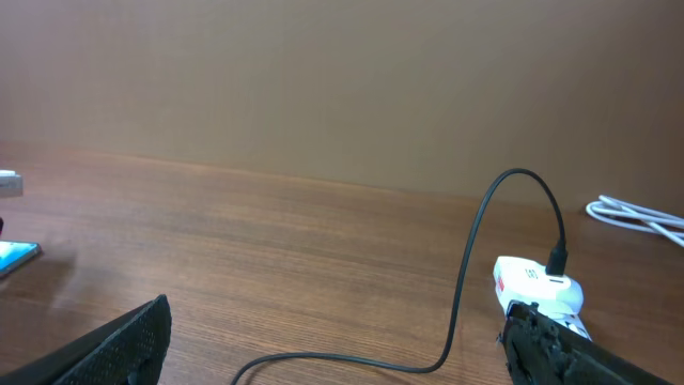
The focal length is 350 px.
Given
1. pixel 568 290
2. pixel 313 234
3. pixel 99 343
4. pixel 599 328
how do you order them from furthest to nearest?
1. pixel 313 234
2. pixel 599 328
3. pixel 568 290
4. pixel 99 343

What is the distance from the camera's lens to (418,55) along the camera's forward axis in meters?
0.53

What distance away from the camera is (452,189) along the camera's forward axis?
2.018ft

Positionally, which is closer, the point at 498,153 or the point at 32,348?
the point at 32,348

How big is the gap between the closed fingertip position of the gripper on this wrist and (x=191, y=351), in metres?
0.26

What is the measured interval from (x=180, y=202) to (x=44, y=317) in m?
0.24

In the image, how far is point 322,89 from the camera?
1.904ft

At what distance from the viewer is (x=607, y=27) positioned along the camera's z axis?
0.47 meters

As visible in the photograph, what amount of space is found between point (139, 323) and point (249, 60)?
57.0 cm

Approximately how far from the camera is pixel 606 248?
19.04 inches

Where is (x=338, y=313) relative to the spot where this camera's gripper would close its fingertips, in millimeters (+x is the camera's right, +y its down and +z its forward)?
(0, 87, 251)

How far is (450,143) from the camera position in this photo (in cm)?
58.1

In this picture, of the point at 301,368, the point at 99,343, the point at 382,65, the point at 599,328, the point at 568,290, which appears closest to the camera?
the point at 99,343

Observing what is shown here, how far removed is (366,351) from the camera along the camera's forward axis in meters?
0.31

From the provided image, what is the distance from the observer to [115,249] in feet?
1.37

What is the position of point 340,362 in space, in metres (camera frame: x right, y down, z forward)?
(0.001, 0.146, 0.296)

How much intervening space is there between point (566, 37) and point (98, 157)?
2.756 ft

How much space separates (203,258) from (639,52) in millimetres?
649

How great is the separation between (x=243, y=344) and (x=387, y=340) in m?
0.13

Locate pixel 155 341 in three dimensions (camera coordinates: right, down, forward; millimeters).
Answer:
(-46, 38, 87)

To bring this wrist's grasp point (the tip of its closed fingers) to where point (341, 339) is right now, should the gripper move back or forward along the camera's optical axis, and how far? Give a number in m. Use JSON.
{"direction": "forward", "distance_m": 0.223}

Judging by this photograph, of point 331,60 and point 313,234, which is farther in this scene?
point 331,60

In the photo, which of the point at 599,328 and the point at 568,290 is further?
the point at 599,328

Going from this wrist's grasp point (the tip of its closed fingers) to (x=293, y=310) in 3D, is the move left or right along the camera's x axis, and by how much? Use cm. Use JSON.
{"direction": "left", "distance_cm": 4.5}

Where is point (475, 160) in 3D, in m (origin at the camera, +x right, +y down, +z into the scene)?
(0.231, -0.052, 0.586)

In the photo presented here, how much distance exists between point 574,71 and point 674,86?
5.36 inches

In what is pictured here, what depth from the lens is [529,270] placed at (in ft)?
1.10
